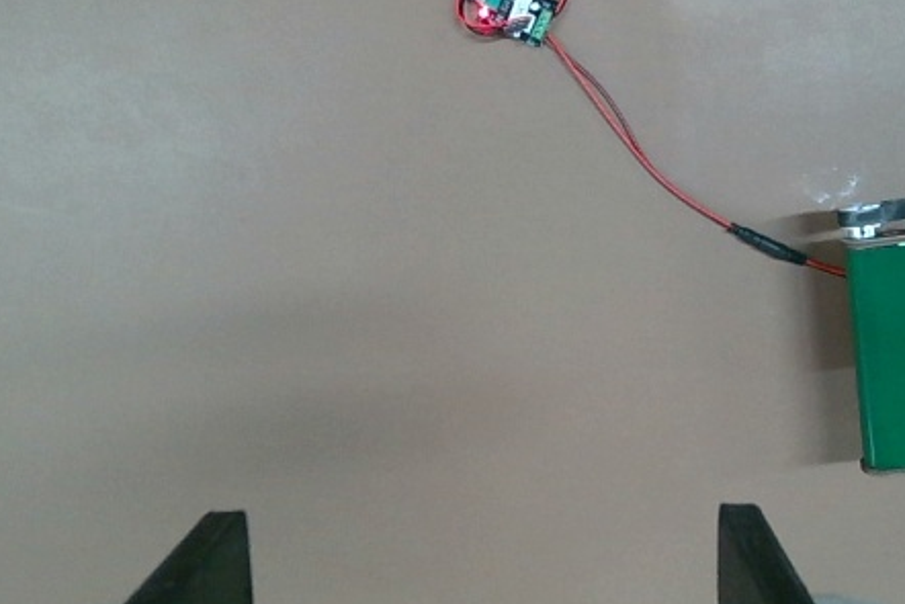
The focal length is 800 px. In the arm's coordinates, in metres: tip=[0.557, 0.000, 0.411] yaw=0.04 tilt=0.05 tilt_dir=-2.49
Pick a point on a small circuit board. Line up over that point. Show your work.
Small circuit board: at (521, 7)
Where the gripper would land: (550, 242)
Gap right in the image ≈ -0.018 m
Gap up in the image ≈ 0.167 m
Image right, in the arm's axes = (cos(yaw), sin(yaw)) = (cos(0.04), sin(0.04)) = (0.999, 0.040)
Image up, in the arm's axes = (-sin(yaw), cos(yaw)) = (-0.040, 0.999)
Move = gap right × image right + gap up × image up = -0.018 × (0.999, 0.040) + 0.167 × (-0.040, 0.999) = (-0.025, 0.166) m
Goal = tip + move = (0.557, 0.000) + (-0.025, 0.166) = (0.532, 0.166) m
Distance to move = √((-0.025)² + 0.166²) = 0.168 m
Lined up already (within 0.02 m)? 0.168 ≥ 0.02, so no
